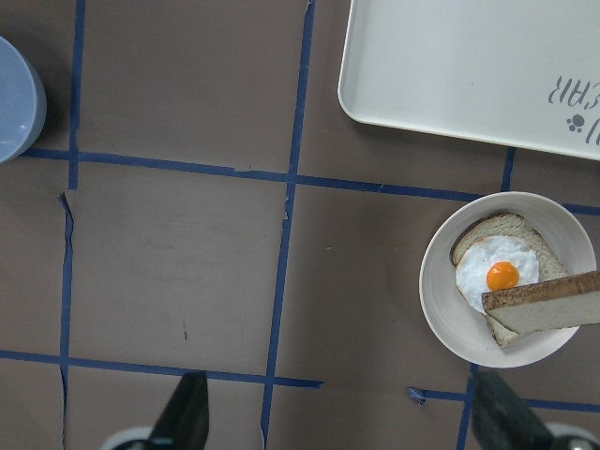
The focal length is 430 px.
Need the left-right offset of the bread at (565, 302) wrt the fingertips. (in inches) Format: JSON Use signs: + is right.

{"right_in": 8.2}

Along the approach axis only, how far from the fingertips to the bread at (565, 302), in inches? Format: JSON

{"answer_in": 7.9}

